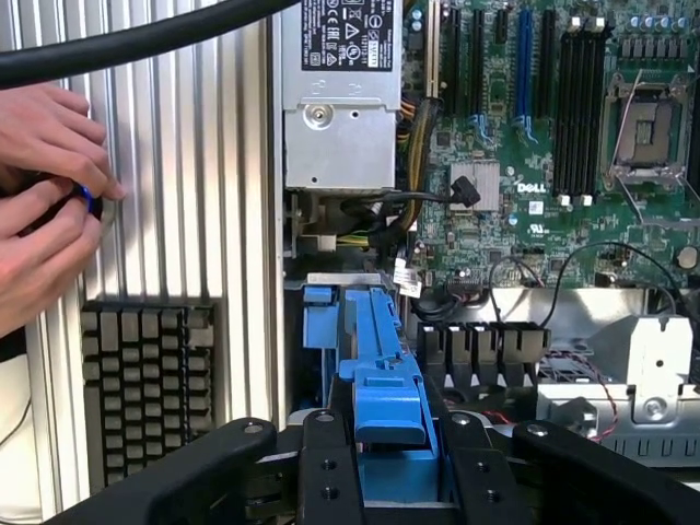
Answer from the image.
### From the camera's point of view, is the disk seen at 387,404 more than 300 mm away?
No

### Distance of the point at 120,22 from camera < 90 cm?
Yes

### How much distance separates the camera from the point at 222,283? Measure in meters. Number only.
0.425

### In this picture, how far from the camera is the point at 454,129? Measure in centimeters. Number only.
38.8

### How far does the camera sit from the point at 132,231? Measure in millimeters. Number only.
419

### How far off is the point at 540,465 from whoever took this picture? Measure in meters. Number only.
0.099

